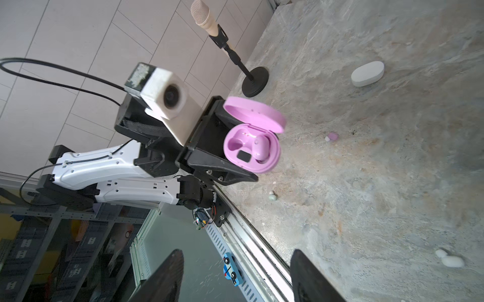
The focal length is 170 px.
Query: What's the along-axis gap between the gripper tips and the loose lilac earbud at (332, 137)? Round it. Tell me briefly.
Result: Something like 13 inches.
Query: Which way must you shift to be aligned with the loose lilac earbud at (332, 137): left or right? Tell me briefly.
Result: The loose lilac earbud at (332, 137)? right.
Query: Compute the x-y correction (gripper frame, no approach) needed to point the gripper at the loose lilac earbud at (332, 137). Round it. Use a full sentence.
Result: Move the gripper 9 inches to the right and 2 inches down.
